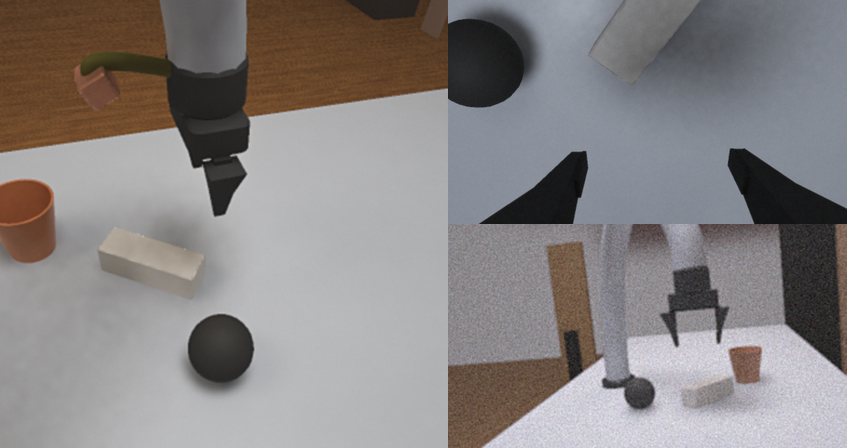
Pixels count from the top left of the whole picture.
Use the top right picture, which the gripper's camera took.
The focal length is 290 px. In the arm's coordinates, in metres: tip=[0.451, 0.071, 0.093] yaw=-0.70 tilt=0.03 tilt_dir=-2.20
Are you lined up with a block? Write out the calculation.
Block: at (660, 3)
Spot straight below the gripper: (647, 73)
Gap right in the picture ≈ 0.008 m
Gap up in the picture ≈ 0.064 m
Picture right, in the arm's axes = (cos(yaw), sin(yaw)) = (cos(-0.70), sin(-0.70)) = (0.765, -0.644)
Picture up, in the arm's axes = (-sin(yaw), cos(yaw)) = (0.644, 0.765)
Move = gap right × picture right + gap up × picture up = 0.008 × (0.765, -0.644) + 0.064 × (0.644, 0.765) = (0.047, 0.044) m
Goal = tip + move = (0.451, 0.071) + (0.047, 0.044) = (0.498, 0.115) m
Distance to move = √(0.047² + 0.044²) = 0.064 m
Lined up (within 0.02 m)? 0.064 ≥ 0.02, so no
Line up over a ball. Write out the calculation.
Ball: at (474, 63)
Spot straight below the gripper: (647, 73)
Gap right in the picture ≈ -0.119 m
Gap up in the picture ≈ 0.032 m
Picture right, in the arm's axes = (cos(yaw), sin(yaw)) = (cos(-0.70), sin(-0.70)) = (0.765, -0.644)
Picture up, in the arm's axes = (-sin(yaw), cos(yaw)) = (0.644, 0.765)
Move = gap right × picture right + gap up × picture up = -0.119 × (0.765, -0.644) + 0.032 × (0.644, 0.765) = (-0.070, 0.101) m
Goal = tip + move = (0.451, 0.071) + (-0.070, 0.101) = (0.381, 0.172) m
Distance to move = √((-0.070)² + 0.101²) = 0.123 m
Lined up already (within 0.02 m)? 0.123 ≥ 0.02, so no
